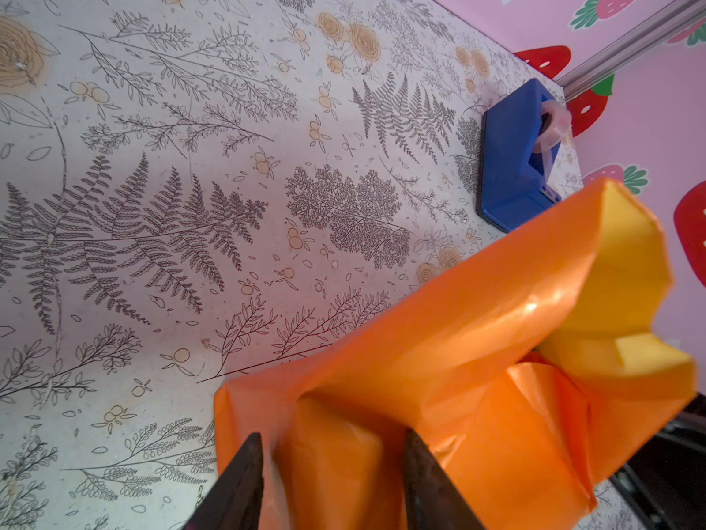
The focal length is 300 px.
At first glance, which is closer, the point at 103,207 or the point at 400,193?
the point at 103,207

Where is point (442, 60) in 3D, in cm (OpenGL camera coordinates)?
(11.0, 23.9, -38.7)

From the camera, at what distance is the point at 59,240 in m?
0.151

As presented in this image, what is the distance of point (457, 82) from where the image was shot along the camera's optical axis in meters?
0.395

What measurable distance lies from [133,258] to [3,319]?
0.061 metres

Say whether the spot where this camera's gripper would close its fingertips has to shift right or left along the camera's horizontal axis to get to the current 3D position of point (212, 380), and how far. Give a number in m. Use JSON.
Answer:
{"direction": "left", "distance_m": 0.082}

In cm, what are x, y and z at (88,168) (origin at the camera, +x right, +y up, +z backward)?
(-15.4, 5.3, -16.5)

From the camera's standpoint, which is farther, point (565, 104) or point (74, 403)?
point (565, 104)

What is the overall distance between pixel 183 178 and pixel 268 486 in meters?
0.179

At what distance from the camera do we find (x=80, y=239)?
0.156 meters

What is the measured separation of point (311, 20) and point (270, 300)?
0.247 metres

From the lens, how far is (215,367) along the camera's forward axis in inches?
7.04

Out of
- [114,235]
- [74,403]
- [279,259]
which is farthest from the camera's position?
[279,259]

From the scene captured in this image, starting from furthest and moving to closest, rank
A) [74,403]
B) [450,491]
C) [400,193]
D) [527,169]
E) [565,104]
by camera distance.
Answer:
[565,104], [527,169], [400,193], [74,403], [450,491]

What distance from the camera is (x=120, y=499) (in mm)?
143

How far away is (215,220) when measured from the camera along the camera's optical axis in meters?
0.197

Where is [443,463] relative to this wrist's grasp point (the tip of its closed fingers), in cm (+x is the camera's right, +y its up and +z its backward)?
(3.6, -0.9, -0.6)

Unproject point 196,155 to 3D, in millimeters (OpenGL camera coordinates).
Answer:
(-108, 70, -199)

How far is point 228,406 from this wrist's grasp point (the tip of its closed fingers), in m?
0.109

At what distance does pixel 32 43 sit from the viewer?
163 millimetres

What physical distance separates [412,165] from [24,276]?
30.6 centimetres

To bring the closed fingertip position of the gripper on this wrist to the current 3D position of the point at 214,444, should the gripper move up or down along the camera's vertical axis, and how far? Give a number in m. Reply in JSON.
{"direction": "down", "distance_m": 0.047}

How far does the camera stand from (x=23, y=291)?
14.0cm

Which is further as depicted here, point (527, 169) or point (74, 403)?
point (527, 169)

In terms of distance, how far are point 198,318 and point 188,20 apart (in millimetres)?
204

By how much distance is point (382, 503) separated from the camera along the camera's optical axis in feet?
0.262

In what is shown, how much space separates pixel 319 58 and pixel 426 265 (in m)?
0.206
